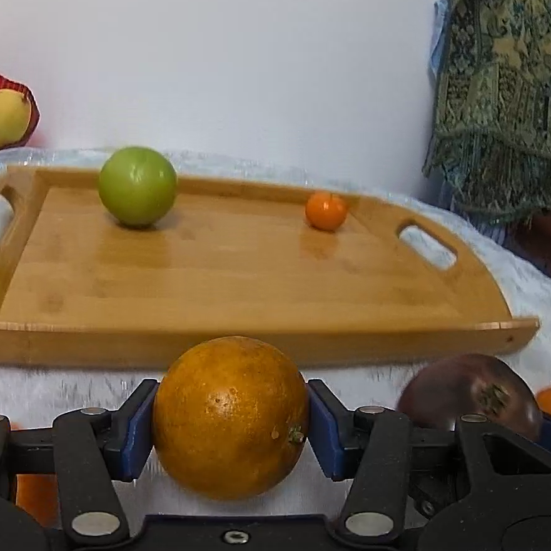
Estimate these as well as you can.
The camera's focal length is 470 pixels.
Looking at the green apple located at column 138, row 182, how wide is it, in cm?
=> 5.7 cm
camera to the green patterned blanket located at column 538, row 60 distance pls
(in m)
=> 0.719 m
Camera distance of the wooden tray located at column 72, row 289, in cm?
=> 25.8 cm
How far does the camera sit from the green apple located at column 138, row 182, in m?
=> 0.324 m
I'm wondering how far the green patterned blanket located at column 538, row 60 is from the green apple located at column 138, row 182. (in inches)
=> 34.1 in
